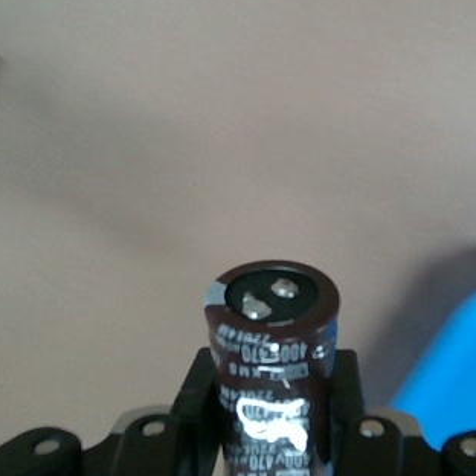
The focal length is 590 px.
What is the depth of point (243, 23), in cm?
25.6
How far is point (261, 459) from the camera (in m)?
0.133
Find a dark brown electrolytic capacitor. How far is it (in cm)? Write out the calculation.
Location: (273, 394)
Edges: (220, 400), (328, 400)
Apparent span = 328 - 220 = 108 px
Real span ≈ 2.4 cm
Depth = focal length * real span / apparent span = 590 * 2.4 / 108 = 13.1 cm
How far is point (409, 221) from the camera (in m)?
0.281
